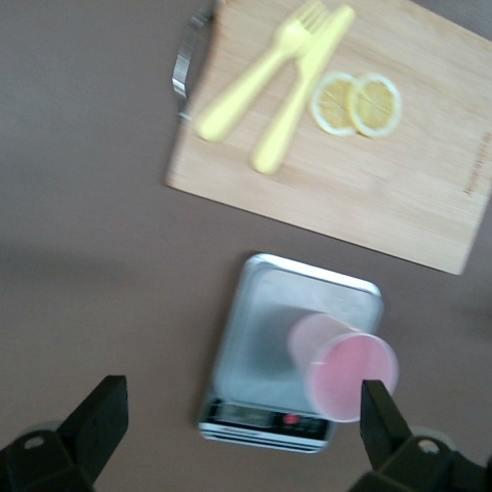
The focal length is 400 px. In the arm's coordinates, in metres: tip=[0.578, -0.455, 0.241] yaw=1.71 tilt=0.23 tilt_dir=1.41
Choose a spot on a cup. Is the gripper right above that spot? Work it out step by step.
Cup: at (343, 364)
Going straight down, the gripper lands at: (207, 277)
Error right in the image ≈ 0.097 m
Error up in the image ≈ -0.051 m
Image right, in the arm's axes = (cos(yaw), sin(yaw)) = (cos(1.71), sin(1.71)) = (-0.139, 0.990)
Image up, in the arm's axes = (-sin(yaw), cos(yaw)) = (-0.990, -0.139)
Move = error right × image right + error up × image up = 0.097 × (-0.139, 0.990) + (-0.051) × (-0.990, -0.139) = (0.037, 0.103) m
Target = tip + move = (0.578, -0.455) + (0.037, 0.103) = (0.615, -0.352) m
Length of the move = √(0.037² + 0.103²) = 0.109 m
Lined up (within 0.02 m)? 0.109 ≥ 0.02, so no
